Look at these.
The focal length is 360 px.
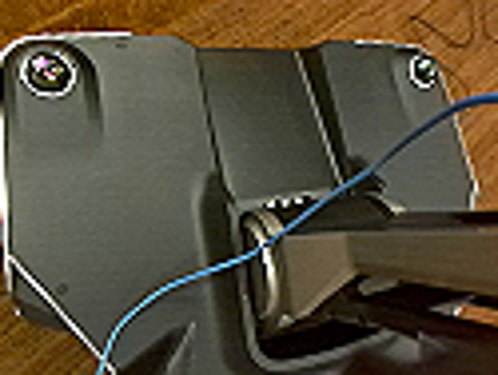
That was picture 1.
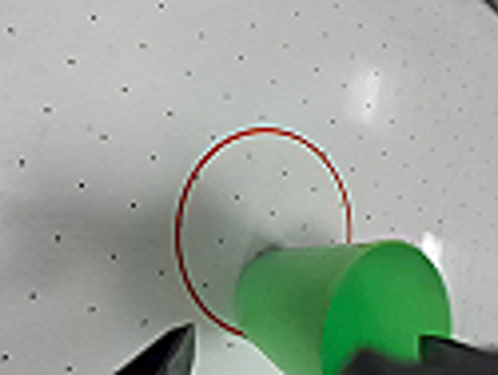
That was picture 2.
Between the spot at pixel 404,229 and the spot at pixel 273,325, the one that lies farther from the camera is the spot at pixel 404,229.
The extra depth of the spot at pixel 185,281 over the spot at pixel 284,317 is 3.9 centimetres.
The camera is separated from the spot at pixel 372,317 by 19.6 centimetres.
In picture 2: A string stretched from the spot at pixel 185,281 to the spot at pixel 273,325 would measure 5.5 centimetres.
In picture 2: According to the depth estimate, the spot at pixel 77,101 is 17.1 centimetres from the camera.
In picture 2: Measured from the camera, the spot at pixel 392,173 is 27.3 centimetres away.
